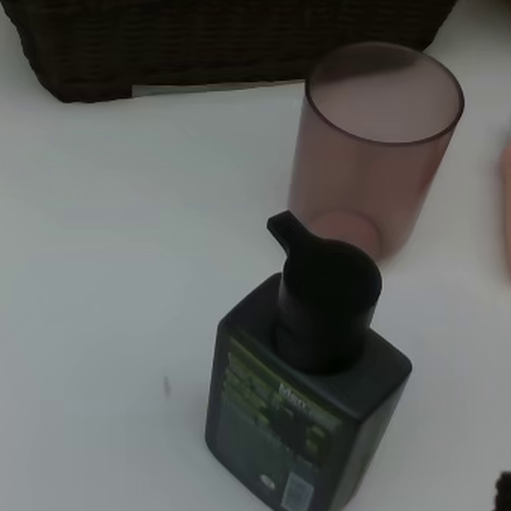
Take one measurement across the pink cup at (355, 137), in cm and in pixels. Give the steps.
Physical size ~ 6.9 cm
Endpoints: (302, 115), (435, 172)
Size in the image = sqrt((435 - 302)**2 + (172 - 115)**2) = 145 px
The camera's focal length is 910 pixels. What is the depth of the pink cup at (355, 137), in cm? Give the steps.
Distance = focal length * physical size / size in the image = 910 * 6.9 / 145 = 43.3 cm
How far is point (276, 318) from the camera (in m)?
0.322
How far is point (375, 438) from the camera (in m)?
0.349
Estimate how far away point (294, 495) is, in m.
0.376
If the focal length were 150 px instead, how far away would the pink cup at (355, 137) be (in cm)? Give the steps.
Distance = focal length * physical size / size in the image = 150 * 6.9 / 145 = 7.1 cm
